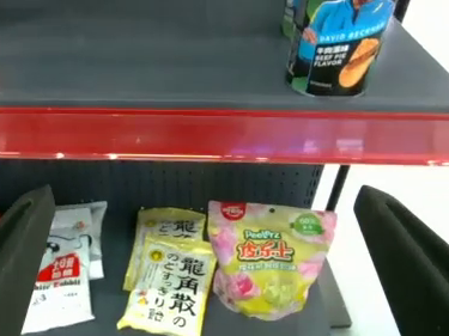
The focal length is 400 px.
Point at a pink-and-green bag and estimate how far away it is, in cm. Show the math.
Pixel: (269, 262)
Edge pixels: (217, 257), (322, 268)
Size in pixels = √((322 − 217)² + (268 − 257)²) = 106 px
True size ≈ 15.2 cm
Depth = focal length × true size / size in pixels = 400 × 15.2 / 106 = 57.4 cm
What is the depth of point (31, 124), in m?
0.305
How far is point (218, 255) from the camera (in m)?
0.601
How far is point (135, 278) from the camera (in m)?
0.688
